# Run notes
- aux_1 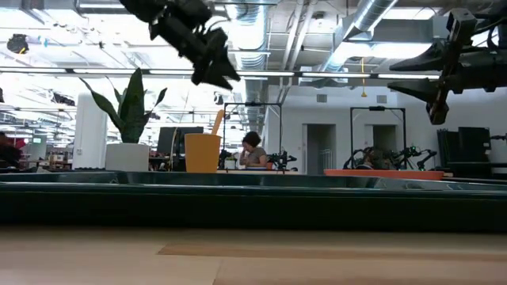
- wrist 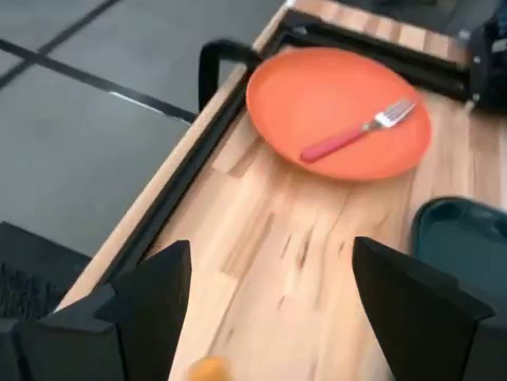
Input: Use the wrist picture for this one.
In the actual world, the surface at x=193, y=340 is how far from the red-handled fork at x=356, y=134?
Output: 335mm
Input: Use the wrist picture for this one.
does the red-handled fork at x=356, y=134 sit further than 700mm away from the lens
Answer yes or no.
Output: no
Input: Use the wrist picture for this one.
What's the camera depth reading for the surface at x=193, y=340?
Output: 309mm
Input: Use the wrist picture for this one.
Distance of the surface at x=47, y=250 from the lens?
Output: 625mm
